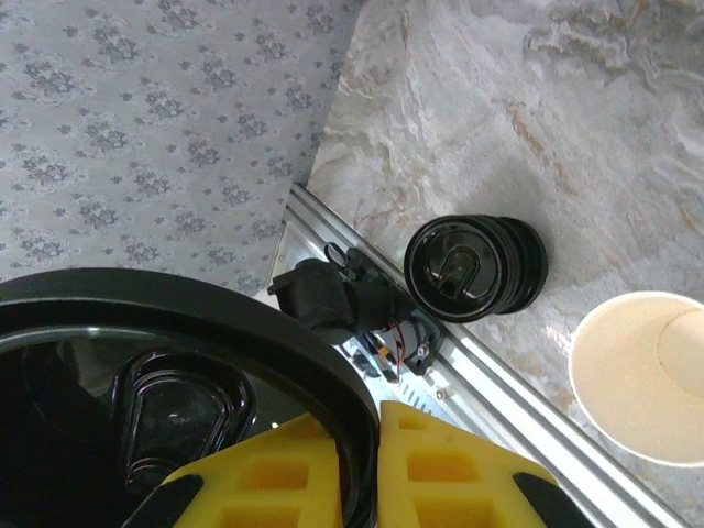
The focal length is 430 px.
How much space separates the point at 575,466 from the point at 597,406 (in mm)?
147

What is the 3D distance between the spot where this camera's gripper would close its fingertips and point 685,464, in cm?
21.0

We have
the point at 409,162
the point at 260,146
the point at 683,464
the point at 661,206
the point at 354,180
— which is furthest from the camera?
the point at 260,146

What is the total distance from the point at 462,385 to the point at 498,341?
0.069 metres

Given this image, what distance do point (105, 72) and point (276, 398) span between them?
59.5 centimetres

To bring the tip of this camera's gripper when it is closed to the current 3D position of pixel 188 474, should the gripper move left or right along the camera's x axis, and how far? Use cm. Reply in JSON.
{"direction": "left", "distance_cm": 2.6}

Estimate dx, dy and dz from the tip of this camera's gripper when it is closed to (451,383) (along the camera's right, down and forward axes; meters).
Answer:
(0.105, 0.094, 0.373)

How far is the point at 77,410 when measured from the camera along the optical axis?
0.302ft

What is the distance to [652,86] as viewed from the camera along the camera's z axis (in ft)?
1.044

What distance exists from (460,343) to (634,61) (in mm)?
294

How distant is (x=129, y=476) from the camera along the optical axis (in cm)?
10.2

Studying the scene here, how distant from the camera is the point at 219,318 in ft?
0.199

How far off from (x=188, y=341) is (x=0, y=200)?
658 mm

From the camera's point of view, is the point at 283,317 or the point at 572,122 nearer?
the point at 283,317

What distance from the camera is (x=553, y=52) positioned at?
38.0cm

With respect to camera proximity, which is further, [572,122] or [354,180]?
[354,180]

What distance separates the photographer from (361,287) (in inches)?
19.79

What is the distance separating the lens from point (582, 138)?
0.358 m

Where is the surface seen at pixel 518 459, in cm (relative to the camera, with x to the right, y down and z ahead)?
(2.6, 3.1, 6.7)

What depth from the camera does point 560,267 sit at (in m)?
0.372

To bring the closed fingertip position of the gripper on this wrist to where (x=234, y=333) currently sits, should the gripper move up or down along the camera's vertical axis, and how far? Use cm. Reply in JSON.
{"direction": "up", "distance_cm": 2.5}

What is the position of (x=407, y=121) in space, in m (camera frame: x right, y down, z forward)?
(0.066, -0.176, 0.528)

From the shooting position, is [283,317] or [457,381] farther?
[457,381]

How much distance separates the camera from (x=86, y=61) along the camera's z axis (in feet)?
1.701

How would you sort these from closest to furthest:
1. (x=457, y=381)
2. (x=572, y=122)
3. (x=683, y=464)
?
(x=683, y=464), (x=572, y=122), (x=457, y=381)

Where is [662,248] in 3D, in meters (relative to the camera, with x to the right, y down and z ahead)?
(0.226, -0.012, 0.311)

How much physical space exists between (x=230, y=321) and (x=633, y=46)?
397 mm
